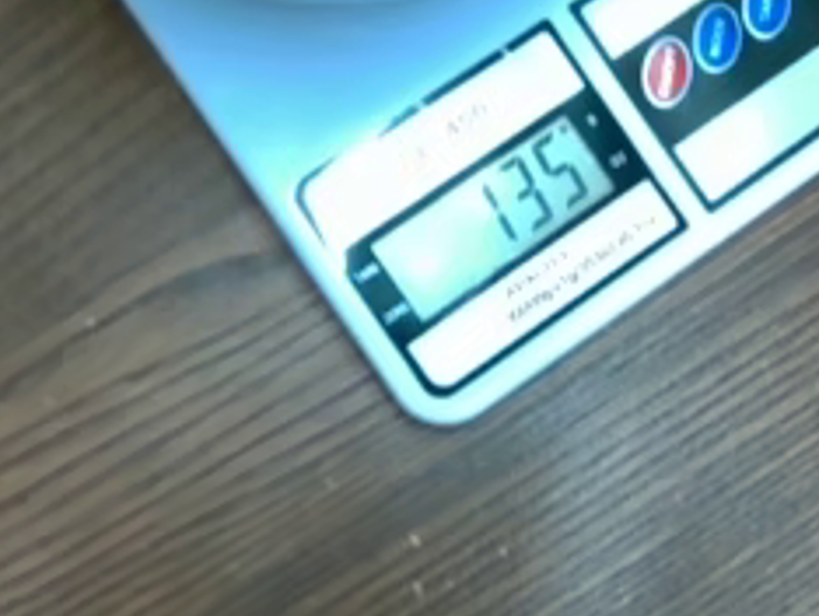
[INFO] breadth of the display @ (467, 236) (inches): 0.8
